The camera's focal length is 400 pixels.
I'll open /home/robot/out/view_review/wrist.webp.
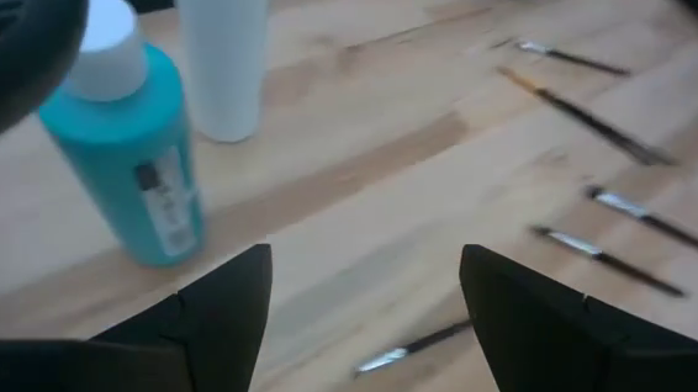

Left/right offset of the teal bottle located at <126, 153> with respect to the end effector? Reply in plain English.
Estimate: 8cm left.
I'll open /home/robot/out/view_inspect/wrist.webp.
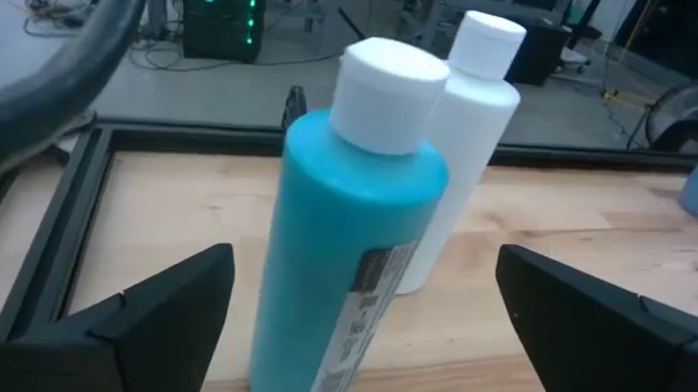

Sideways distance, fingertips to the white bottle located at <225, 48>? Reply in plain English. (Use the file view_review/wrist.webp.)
7cm left, approximately.
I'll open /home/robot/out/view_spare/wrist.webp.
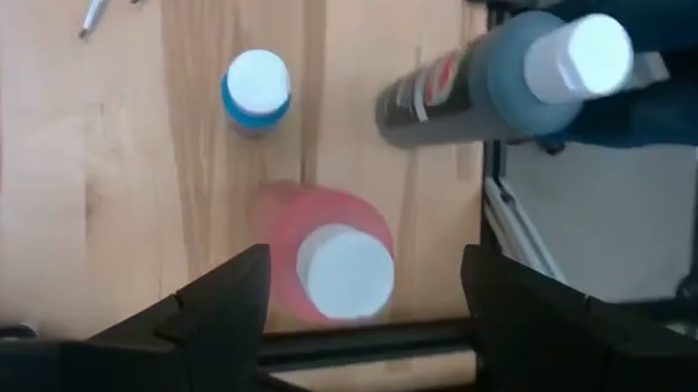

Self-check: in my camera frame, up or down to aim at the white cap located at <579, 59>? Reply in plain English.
Up.
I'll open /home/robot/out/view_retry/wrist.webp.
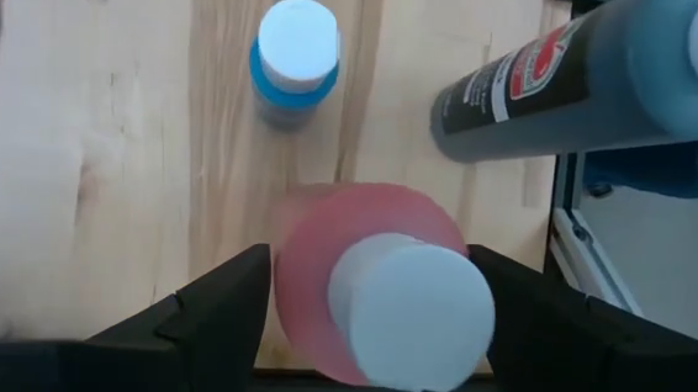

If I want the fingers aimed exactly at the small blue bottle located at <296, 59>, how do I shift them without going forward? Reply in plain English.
Go 2cm left and 5cm up.
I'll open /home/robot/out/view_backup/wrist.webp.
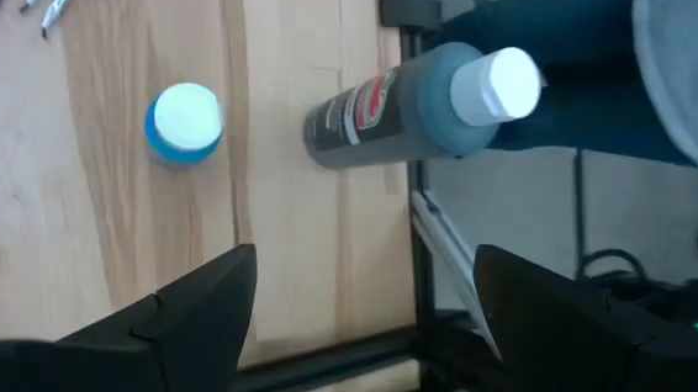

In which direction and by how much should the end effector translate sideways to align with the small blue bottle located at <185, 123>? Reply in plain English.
Roughly 7cm left.
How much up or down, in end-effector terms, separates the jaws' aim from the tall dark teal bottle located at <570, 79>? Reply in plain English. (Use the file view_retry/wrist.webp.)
Shift 5cm up to line up.
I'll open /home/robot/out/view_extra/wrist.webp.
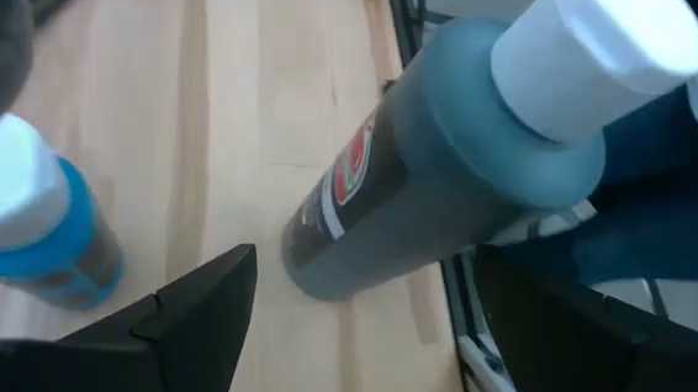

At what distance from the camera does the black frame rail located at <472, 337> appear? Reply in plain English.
21cm.
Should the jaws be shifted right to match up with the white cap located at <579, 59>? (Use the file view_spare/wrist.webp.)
Yes.
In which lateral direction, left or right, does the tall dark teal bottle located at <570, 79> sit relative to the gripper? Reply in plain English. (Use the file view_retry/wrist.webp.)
My answer: right.
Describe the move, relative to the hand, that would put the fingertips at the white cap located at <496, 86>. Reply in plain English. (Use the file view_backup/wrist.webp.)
I'd say 5cm right, 4cm up and 6cm forward.
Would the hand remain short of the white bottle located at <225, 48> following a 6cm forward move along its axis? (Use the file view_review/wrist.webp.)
Yes.
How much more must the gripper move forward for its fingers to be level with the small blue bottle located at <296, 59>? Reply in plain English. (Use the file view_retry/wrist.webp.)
3cm ahead.
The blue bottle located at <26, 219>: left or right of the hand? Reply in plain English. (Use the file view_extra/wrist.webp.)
Should be left.
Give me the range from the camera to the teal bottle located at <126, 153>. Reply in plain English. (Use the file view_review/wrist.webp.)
It's 14cm away.
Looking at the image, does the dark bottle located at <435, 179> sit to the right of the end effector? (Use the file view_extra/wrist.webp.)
Yes.
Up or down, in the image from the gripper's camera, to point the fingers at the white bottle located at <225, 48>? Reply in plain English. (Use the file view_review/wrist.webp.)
Up, in the image.
